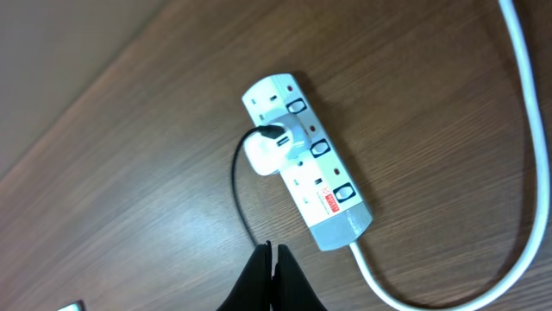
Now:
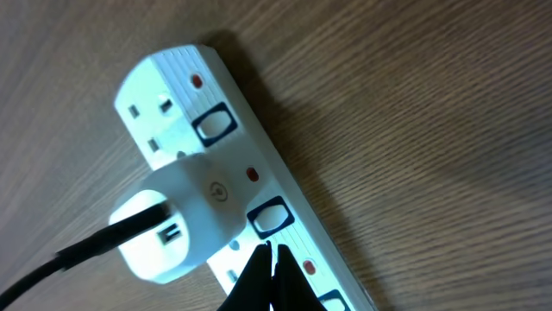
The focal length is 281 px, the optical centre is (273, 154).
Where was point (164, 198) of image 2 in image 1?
[283, 124]
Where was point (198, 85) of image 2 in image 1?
[290, 90]
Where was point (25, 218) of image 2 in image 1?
[127, 182]
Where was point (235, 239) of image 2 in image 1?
[301, 160]
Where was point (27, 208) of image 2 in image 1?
[132, 174]
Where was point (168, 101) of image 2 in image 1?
[274, 96]
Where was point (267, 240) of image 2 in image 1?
[317, 158]
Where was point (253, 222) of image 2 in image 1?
[311, 149]
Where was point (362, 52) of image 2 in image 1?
[361, 82]
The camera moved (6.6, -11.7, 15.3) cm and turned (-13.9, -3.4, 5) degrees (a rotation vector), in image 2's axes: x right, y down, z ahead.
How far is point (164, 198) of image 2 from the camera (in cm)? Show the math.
Match in image 1: (283, 124)
Lens distortion: small
Corrected for the turn = (283, 124) rotated by (13.9, 3.4, -5) degrees = (295, 50)
Shift in y = 50 - 198 = -148 px
Pixels from centre = 50 - 154 = -104 px
Depth = (focal length × move down - pixels from centre × move ahead) / shift = (281 × (-11.7) - (-104) × 15.3) / (-148) = (-3287.7 - (-1591.2)) / (-148) = -1696.5 / (-148) = 11.5 cm
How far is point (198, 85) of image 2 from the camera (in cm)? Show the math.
Match in image 1: (290, 90)
Lens distortion: small
Corrected for the turn = (290, 90) rotated by (13.9, 3.4, -5) degrees = (300, 10)
Shift in x = 300 - 198 = 102 px
Pixels from centre = 300 - 273 = 27 px
Depth = (focal length × move right - pixels from centre × move ahead) / shift = (281 × 6.6 - 27 × 15.3) / 102 = (1854.6 - 413.1) / 102 = 1441.5 / 102 = 14.1 cm
